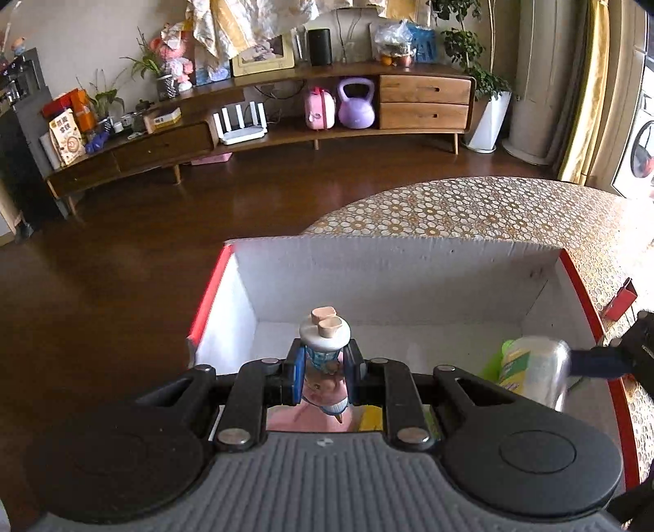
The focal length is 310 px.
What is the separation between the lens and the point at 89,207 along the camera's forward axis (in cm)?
150.9

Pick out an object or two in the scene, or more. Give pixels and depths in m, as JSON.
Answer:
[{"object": "gold flower-pattern cloth", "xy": [470, 209], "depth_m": 0.402}, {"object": "long low wooden sideboard", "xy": [286, 131], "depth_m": 1.446}, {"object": "purple kettlebell", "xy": [356, 104], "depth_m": 1.295}, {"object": "pink toy case", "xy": [320, 109], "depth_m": 1.292}]

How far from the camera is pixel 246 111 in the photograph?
4.587ft

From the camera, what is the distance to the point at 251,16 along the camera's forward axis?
108.1cm

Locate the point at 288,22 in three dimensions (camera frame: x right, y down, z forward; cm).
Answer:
(-17.5, -121.0, 111.3)

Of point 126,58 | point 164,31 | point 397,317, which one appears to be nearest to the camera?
point 397,317

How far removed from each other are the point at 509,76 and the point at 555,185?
1422mm

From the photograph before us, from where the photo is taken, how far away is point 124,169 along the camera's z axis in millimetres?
1328

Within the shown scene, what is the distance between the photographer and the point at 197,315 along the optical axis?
177mm

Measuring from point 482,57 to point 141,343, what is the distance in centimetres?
207.9

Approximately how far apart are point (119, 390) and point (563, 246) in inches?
45.99

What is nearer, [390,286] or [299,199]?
[390,286]

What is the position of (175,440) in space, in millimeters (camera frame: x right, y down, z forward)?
(-33, 37, 54)

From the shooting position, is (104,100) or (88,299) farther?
(104,100)

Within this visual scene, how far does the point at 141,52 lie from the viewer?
1134mm

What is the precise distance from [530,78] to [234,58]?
1.610 m

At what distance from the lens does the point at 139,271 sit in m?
1.106

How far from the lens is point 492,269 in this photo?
0.719ft
